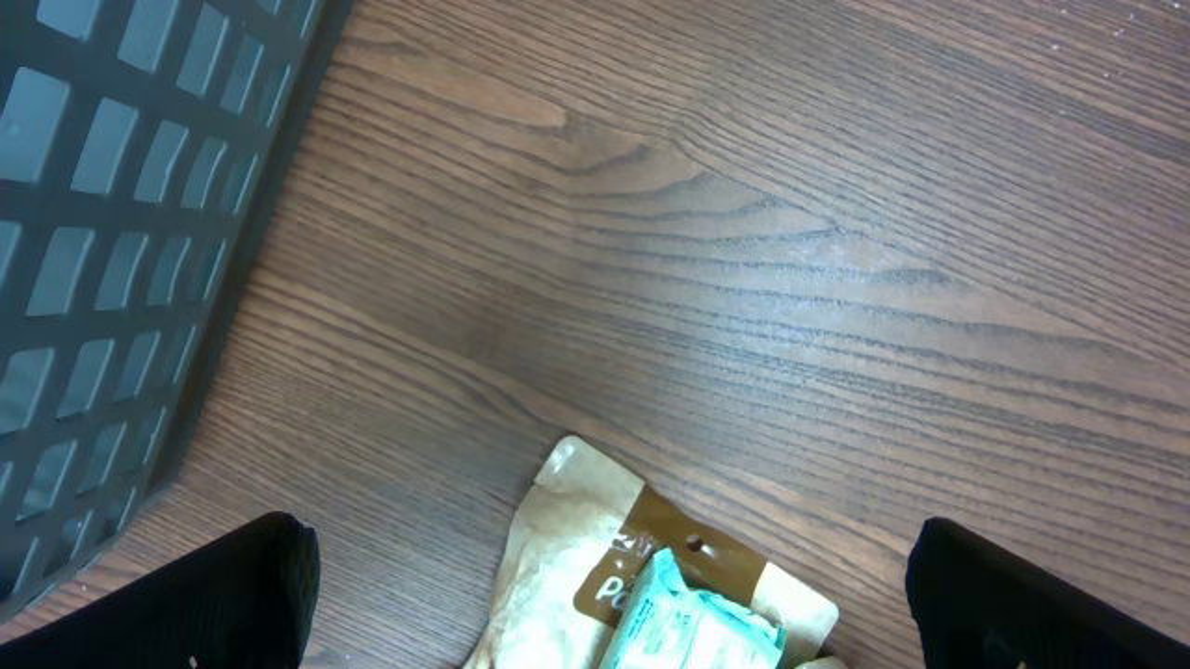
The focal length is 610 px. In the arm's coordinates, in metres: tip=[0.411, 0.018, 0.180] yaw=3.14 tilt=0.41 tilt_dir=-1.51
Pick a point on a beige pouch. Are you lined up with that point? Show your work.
Beige pouch: at (597, 521)
Spot straight below the gripper: (606, 390)
Offset right in the image ≈ -0.003 m
Offset up in the image ≈ -0.056 m
Image right, in the arm's axes = (cos(yaw), sin(yaw)) = (cos(3.14), sin(3.14)) = (-1.000, 0.002)
Image up, in the arm's axes = (-sin(yaw), cos(yaw)) = (-0.002, -1.000)
Move = offset right × image right + offset up × image up = -0.003 × (-1.000, 0.002) + (-0.056) × (-0.002, -1.000) = (0.003, 0.056) m
Target = tip + move = (0.411, 0.018) + (0.003, 0.056) = (0.414, 0.074) m
Distance to move = √(0.003² + 0.056²) = 0.056 m
Lined up (within 0.02 m)? 0.056 ≥ 0.02, so no
